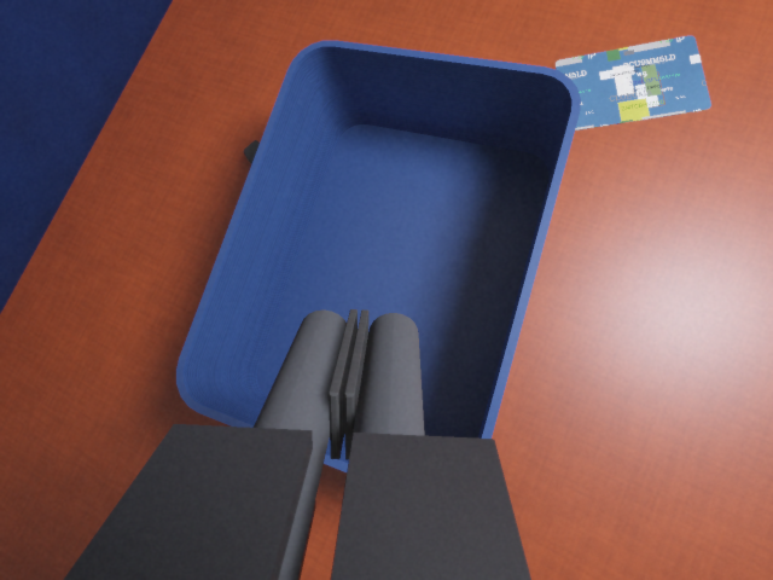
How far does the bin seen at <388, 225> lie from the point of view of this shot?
approx. 302 mm
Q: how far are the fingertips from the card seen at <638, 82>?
approx. 279 mm
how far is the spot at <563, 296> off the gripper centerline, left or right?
right 111 mm
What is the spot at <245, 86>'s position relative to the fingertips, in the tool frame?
left 116 mm; up 70 mm; forward 278 mm
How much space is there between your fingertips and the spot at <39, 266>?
approx. 366 mm
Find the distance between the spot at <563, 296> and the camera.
approx. 271 mm
